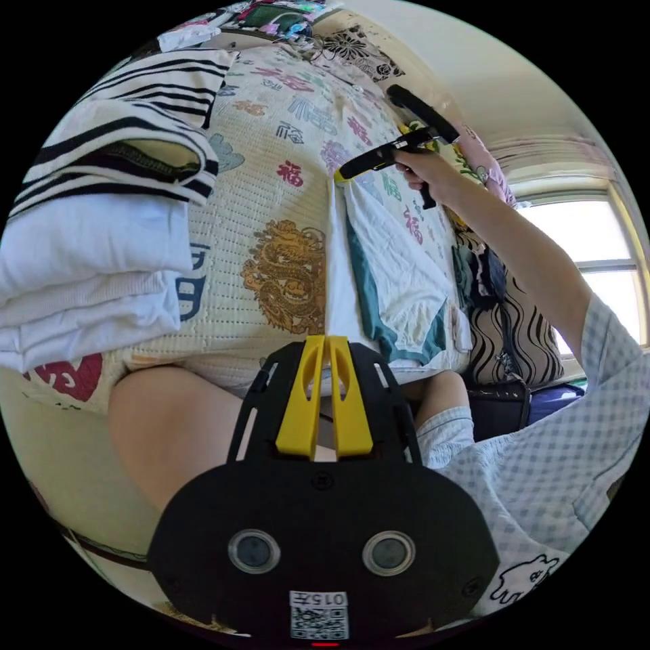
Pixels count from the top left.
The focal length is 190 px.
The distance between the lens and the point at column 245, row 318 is 23.2 centimetres.
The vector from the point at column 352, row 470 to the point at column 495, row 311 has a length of 176.4 centimetres.
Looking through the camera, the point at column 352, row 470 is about 4.9 centimetres away.
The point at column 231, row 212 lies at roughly 23.3 centimetres from the camera.
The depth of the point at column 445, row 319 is 78.4 centimetres.
